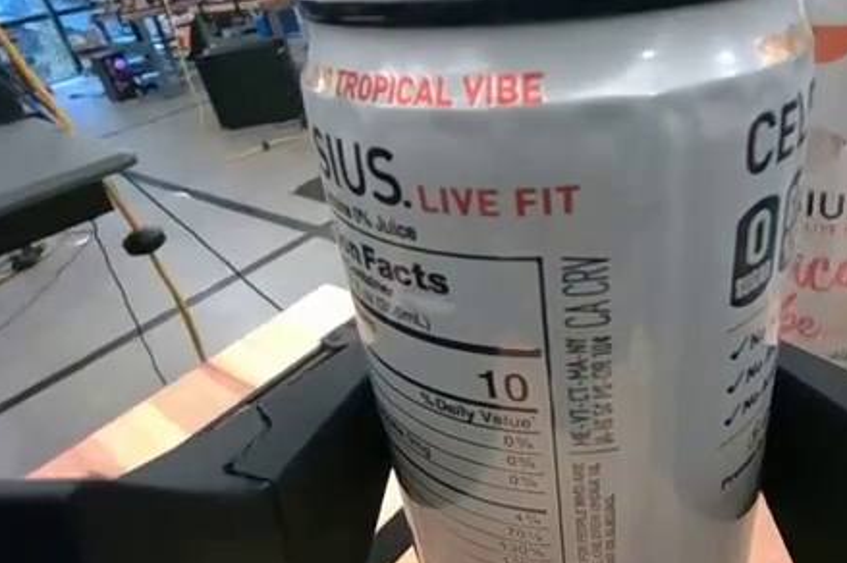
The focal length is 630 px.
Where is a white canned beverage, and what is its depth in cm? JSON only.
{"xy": [560, 91], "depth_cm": 4.7}
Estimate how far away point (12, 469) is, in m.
1.738
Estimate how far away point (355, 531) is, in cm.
8.2
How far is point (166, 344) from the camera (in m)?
2.185
